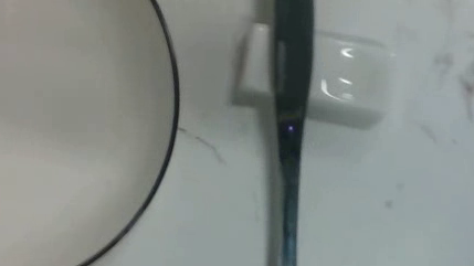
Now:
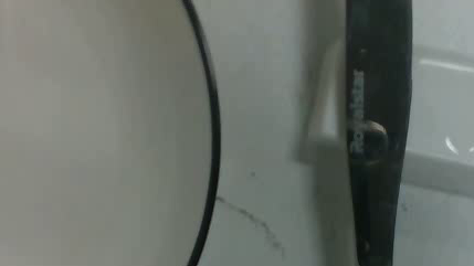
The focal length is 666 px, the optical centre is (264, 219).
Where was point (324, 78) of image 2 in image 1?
[246, 50]
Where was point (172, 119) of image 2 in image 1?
[150, 78]
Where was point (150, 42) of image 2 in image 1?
[134, 29]
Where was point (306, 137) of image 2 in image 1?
[237, 88]
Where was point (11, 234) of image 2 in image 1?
[49, 155]
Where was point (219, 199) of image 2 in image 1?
[181, 129]
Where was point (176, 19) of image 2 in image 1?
[150, 14]
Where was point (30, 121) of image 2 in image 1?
[58, 82]
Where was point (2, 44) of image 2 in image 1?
[39, 32]
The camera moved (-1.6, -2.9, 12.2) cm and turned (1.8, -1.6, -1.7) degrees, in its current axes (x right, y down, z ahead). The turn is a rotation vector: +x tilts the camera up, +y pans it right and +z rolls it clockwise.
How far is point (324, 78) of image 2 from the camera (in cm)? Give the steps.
In image 1: (246, 50)
Lens distortion: small
Corrected for the turn = (246, 50) rotated by (-1.8, 1.6, 1.7) degrees = (269, 72)
Parallax in x = 269 - 324 = -55 px
Pixels from centre = 269 - 264 = 5 px
Depth = (focal length * move right - pixels from centre * move ahead) / parallax = (666 * (-1.6) - 5 * 12.2) / (-55) = (-1065.6 - 61) / (-55) = -1126.6 / (-55) = 20.5 cm
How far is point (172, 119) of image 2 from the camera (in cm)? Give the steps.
In image 1: (150, 78)
Lens distortion: small
Corrected for the turn = (150, 78) rotated by (-1.8, 1.6, 1.7) degrees = (174, 97)
Parallax in y = 97 - 119 = -22 px
Pixels from centre = 97 - 219 = -122 px
Depth = (focal length * move down - pixels from centre * move ahead) / parallax = (666 * (-2.9) - (-122) * 12.2) / (-22) = (-1931.4 - (-1488.4)) / (-22) = -443 / (-22) = 20.1 cm
